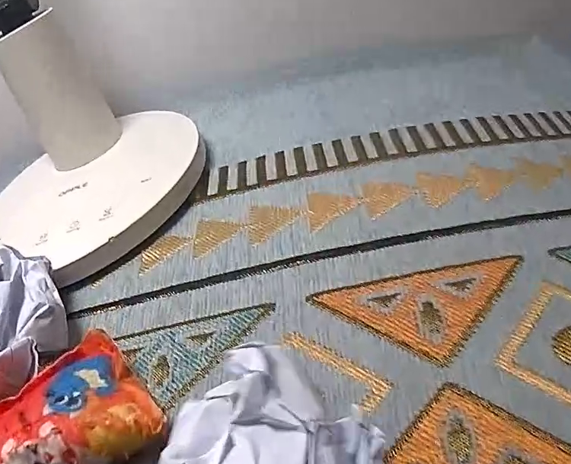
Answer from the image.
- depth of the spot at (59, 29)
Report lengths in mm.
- 236 mm
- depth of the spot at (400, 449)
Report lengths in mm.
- 124 mm
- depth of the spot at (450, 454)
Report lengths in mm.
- 119 mm
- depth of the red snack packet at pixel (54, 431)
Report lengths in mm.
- 123 mm
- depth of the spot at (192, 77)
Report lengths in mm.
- 323 mm
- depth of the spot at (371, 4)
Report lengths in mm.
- 299 mm
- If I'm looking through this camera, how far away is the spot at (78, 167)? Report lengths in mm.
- 275 mm
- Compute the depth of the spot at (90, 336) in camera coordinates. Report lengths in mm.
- 162 mm
